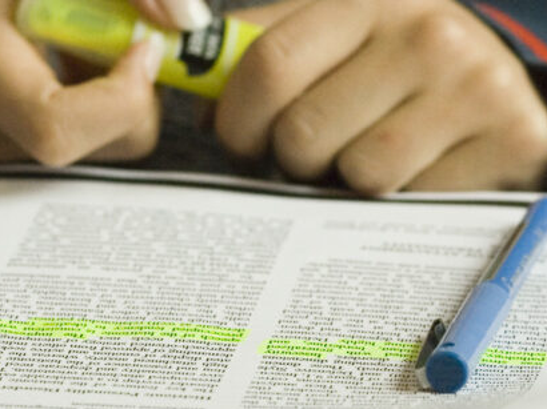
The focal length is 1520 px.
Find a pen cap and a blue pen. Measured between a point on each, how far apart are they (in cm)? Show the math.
Pen cap: pixel (467, 337), depth: about 37.5 cm
Blue pen: pixel (484, 305), depth: about 38.8 cm
Difference in the image plane: about 1.1 cm
Depth difference = 38.8 - 37.5 = 1.3 cm
Straight-line distance = sqrt(difference in the image plane^2 + depth difference^2) = sqrt(1.1^2 + 1.3^2) = 1.7 cm
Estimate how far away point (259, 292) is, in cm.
41.0
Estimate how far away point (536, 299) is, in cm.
40.6
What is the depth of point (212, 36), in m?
0.461
